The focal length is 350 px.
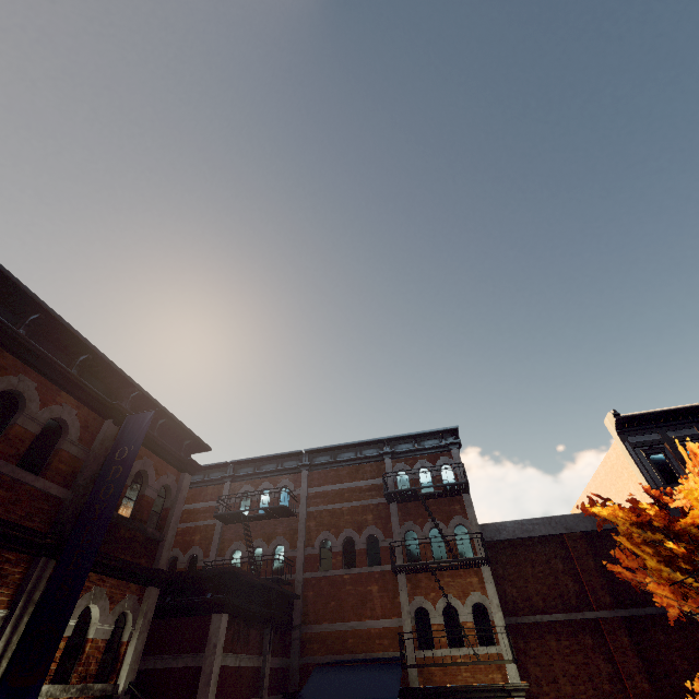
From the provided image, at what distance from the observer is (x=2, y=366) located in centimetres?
628

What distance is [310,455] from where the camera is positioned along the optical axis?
1722 centimetres

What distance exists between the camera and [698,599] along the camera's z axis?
7305 mm

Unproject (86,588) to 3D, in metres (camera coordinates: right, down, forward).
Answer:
(-5.24, 4.76, 6.97)

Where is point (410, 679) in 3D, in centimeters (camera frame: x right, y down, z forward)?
(190, 1038, 1098)

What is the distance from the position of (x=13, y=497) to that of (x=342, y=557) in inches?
442

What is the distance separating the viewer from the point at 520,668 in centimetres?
1238

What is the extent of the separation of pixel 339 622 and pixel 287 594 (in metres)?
2.11

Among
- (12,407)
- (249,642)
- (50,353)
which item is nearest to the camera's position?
(12,407)

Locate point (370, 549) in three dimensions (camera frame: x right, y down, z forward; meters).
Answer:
(0.85, 8.02, 13.98)

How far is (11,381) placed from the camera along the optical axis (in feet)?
20.8

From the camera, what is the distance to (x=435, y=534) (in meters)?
13.8

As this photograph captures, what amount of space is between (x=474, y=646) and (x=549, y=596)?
170 inches

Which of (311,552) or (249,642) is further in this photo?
(311,552)

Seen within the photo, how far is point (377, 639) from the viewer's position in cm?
1195

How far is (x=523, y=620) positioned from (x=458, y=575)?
10.7 ft

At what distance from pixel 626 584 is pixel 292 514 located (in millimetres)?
13209

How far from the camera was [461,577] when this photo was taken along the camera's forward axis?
41.1 ft

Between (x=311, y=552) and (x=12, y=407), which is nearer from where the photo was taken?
(x=12, y=407)

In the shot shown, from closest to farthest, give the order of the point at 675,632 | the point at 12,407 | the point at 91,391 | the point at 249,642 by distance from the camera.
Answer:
the point at 12,407
the point at 91,391
the point at 249,642
the point at 675,632

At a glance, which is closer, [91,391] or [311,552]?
[91,391]

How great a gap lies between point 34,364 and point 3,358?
1.58 ft

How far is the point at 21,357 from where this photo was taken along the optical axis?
659 centimetres
